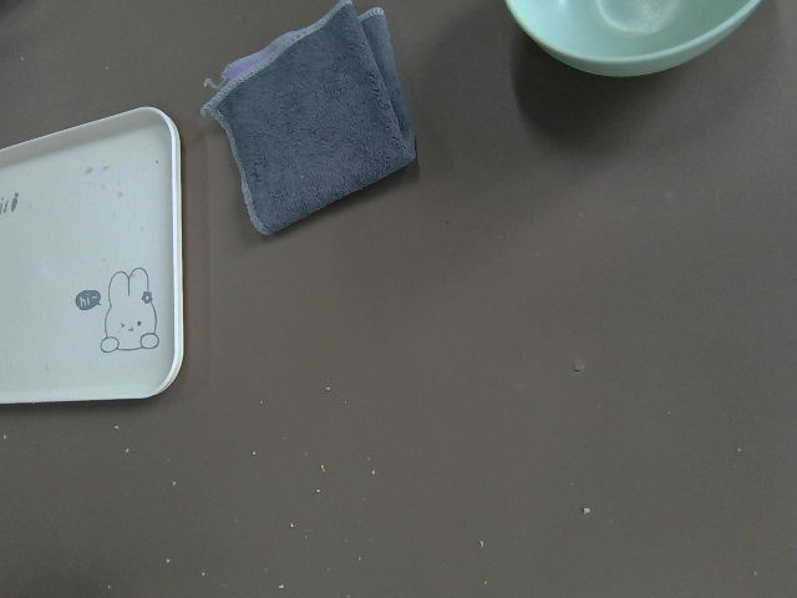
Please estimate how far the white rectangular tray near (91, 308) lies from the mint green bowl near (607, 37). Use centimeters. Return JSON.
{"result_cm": 41.6}
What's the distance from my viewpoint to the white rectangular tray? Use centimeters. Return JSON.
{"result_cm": 46.0}
